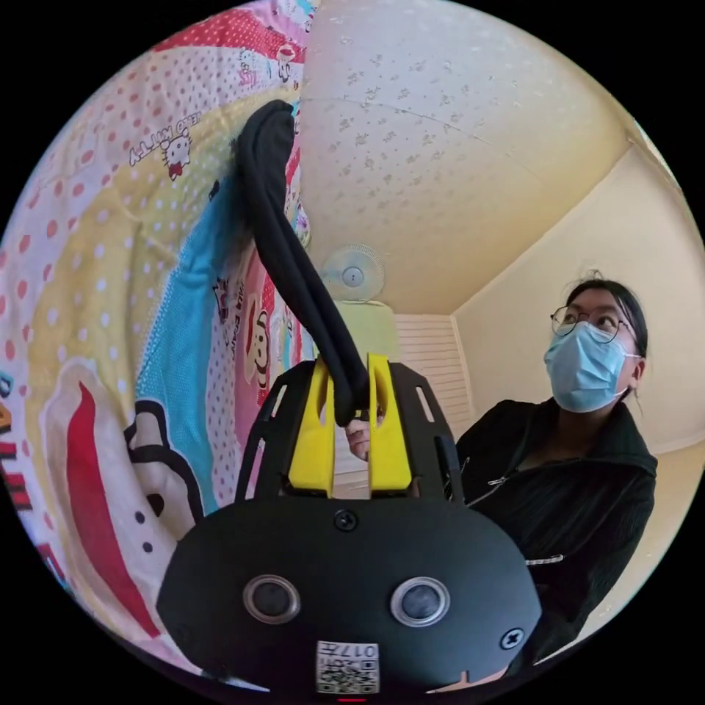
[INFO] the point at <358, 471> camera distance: 2.51 m.
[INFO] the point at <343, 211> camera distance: 1.34 m.
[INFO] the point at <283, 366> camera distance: 0.78 m.
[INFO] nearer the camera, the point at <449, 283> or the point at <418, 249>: The point at <418, 249>.
